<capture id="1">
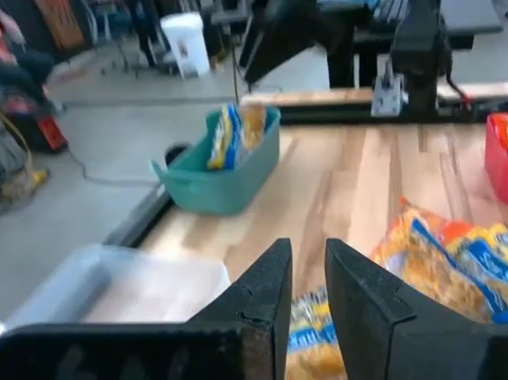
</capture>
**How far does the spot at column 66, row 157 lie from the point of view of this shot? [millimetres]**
2945 millimetres

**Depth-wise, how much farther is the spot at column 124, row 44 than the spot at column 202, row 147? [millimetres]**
5028 millimetres

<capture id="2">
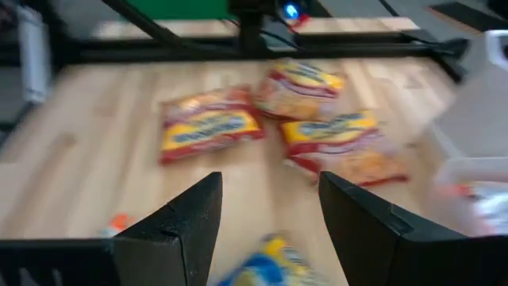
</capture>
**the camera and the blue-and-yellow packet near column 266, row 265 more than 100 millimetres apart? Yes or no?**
yes

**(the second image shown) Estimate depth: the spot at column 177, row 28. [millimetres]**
620 millimetres

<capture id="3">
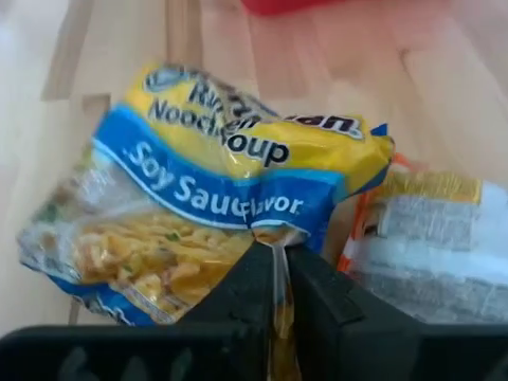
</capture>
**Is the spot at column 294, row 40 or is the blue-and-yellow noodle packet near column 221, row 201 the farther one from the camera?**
the spot at column 294, row 40

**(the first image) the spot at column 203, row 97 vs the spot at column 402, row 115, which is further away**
the spot at column 203, row 97

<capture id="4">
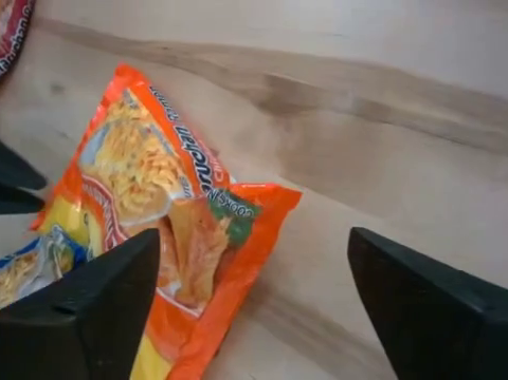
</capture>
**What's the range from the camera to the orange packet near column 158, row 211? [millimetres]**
142 millimetres

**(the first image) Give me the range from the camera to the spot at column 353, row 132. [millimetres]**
618 millimetres

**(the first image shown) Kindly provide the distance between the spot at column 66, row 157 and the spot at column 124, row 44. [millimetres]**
3427 millimetres

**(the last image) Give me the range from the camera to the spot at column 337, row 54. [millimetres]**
157 millimetres

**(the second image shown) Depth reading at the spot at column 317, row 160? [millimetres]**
314 millimetres

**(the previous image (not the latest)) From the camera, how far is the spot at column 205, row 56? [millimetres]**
216 millimetres

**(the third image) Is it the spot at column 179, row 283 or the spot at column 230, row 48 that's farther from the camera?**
the spot at column 230, row 48

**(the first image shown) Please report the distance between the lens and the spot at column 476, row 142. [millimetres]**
518 millimetres

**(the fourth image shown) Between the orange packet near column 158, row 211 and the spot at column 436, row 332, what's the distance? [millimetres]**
106 millimetres

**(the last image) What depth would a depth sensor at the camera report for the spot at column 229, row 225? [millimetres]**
124 millimetres

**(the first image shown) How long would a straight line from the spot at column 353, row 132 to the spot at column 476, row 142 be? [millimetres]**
201 millimetres

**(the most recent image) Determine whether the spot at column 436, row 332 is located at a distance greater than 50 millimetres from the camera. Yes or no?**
yes

